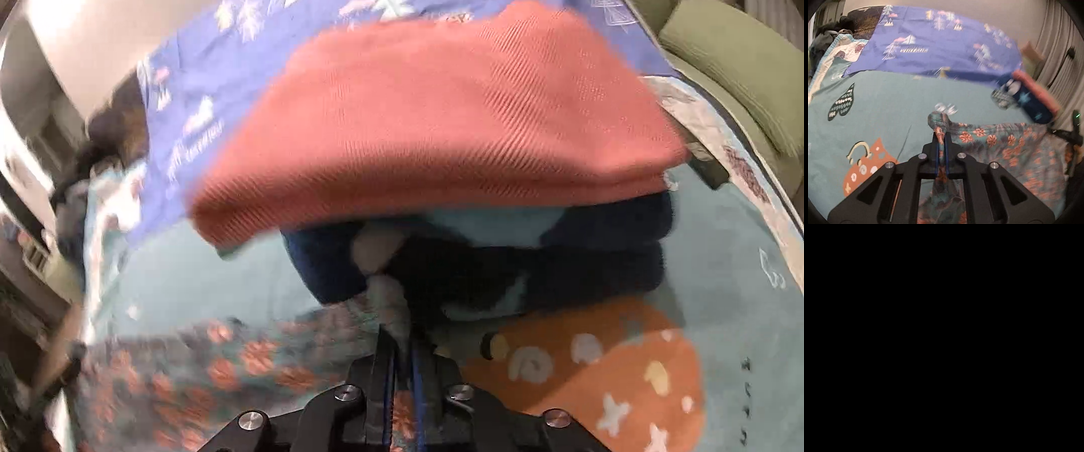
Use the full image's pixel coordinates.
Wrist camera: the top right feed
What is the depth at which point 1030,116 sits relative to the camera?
0.288 metres

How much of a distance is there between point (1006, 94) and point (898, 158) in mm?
476

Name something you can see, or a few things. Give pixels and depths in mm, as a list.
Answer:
- teal printed sheet (894,107): 234 mm

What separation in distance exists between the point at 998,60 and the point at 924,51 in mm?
624

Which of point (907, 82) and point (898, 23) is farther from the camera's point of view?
point (898, 23)

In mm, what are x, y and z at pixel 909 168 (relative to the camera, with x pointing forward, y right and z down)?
(63, -22, 41)

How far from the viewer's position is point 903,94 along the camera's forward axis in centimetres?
26.6

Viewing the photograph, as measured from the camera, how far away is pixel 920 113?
21.8cm

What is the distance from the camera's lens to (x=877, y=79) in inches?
12.15

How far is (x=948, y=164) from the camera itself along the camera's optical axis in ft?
0.234

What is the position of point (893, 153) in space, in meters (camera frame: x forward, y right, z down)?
(0.152, -0.080, 0.073)

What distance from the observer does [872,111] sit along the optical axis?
22.4cm

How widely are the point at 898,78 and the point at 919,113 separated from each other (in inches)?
6.77

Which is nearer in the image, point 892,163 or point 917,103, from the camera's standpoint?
point 892,163

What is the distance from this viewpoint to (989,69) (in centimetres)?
63.9

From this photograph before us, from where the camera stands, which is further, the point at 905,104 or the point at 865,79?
the point at 865,79

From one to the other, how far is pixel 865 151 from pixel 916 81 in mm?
239

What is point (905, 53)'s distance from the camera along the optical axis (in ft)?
1.726
